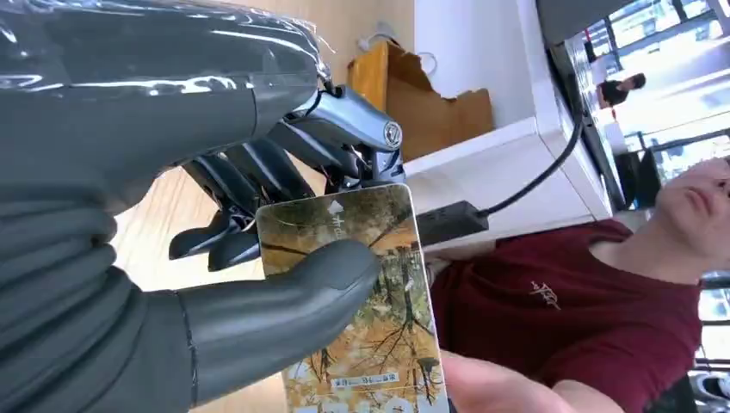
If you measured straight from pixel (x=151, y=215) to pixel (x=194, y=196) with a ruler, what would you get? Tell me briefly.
I get 3.6 centimetres.
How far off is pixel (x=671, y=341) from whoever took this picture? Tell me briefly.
It's roughly 41.1 centimetres from the lens.
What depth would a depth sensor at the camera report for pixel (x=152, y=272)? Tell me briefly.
25.7 centimetres or so.
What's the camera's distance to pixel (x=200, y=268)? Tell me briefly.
Around 28.2 centimetres.
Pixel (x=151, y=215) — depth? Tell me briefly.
Its depth is about 26.6 centimetres.
